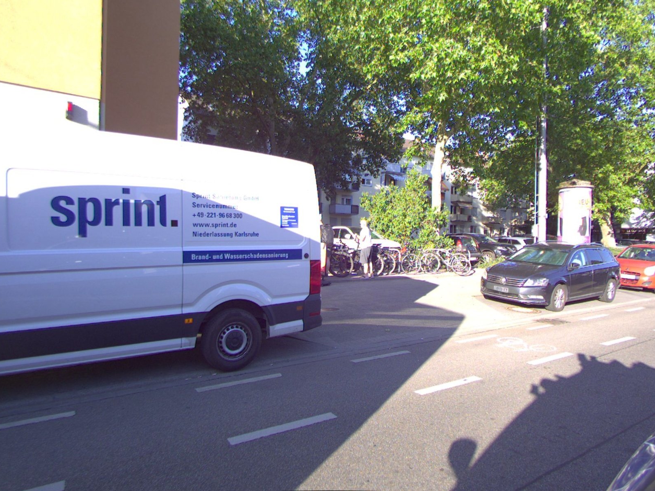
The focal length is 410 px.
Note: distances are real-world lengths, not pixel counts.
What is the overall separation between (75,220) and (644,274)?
48.6 feet

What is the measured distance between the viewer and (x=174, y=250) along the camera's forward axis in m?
4.36

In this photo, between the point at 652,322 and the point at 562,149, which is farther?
the point at 562,149

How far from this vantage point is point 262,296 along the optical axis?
16.0 feet

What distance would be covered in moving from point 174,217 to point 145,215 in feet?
0.95

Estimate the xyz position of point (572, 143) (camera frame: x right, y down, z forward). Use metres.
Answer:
(13.50, -5.39, 22.22)

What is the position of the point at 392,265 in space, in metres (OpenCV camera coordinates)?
(2.16, 0.64, 13.56)

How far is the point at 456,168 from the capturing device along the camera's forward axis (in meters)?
27.6

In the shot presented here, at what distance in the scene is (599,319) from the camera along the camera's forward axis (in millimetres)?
8040

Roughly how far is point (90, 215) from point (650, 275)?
14.7 metres

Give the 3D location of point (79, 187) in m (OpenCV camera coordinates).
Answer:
(-2.39, -0.54, 3.93)

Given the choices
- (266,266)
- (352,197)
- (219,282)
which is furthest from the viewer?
(352,197)

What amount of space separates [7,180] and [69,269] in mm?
915

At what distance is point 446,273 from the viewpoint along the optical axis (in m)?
13.8

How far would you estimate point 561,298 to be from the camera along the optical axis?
9116mm

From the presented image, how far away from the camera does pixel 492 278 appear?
9.47m

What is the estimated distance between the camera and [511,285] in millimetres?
9202

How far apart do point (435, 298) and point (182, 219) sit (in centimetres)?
664

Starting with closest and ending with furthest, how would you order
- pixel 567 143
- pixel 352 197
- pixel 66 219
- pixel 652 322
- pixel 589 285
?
pixel 66 219 → pixel 652 322 → pixel 589 285 → pixel 567 143 → pixel 352 197

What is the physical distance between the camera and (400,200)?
17138 millimetres

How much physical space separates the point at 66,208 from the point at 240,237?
173cm

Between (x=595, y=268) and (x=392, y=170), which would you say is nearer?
(x=595, y=268)

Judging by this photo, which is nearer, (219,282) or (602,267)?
(219,282)
